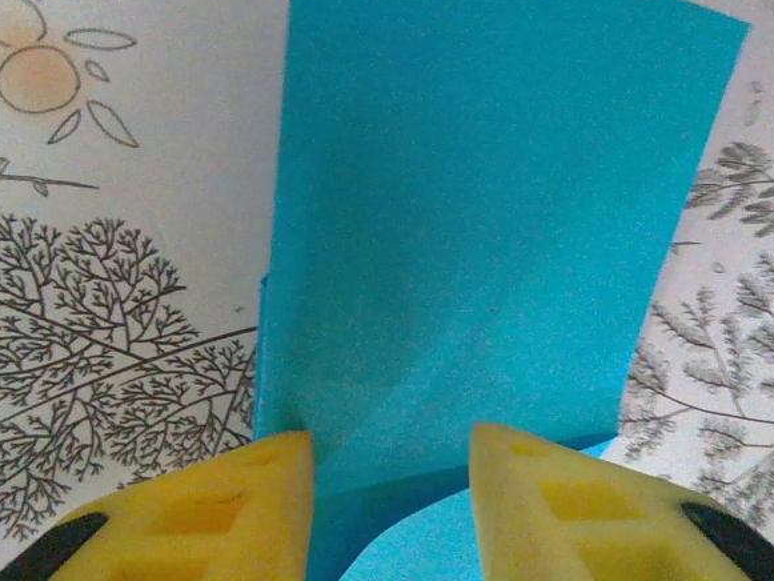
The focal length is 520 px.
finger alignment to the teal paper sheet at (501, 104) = Right 2.0 centimeters and up 5.7 centimeters
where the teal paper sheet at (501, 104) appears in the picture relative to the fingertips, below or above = Above
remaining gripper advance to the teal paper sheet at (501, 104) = 2.7 centimeters
